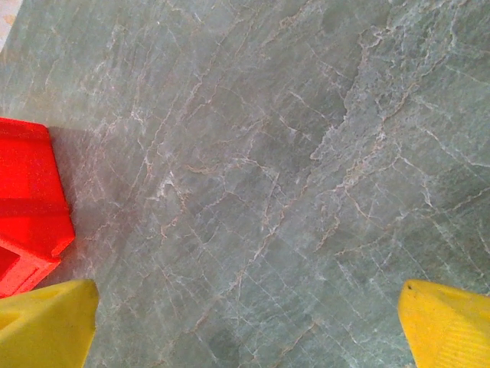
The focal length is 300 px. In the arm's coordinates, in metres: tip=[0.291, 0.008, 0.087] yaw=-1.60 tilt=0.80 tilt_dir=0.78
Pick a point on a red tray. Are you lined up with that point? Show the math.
Red tray: at (31, 199)
Spot straight below the gripper: (333, 258)
Offset right in the picture ≈ -0.269 m
Offset up in the picture ≈ 0.028 m
Picture right, in the arm's axes = (cos(yaw), sin(yaw)) = (cos(-1.60), sin(-1.60)) = (-0.029, -1.000)
Picture up, in the arm's axes = (-sin(yaw), cos(yaw)) = (1.000, -0.029)
Move = offset right × picture right + offset up × picture up = -0.269 × (-0.029, -1.000) + 0.028 × (1.000, -0.029) = (0.036, 0.268) m
New position = tip + move = (0.291, 0.008) + (0.036, 0.268) = (0.327, 0.276) m
Length of the move = √(0.036² + 0.268²) = 0.270 m
Lined up (within 0.02 m)? 0.270 ≥ 0.02, so no
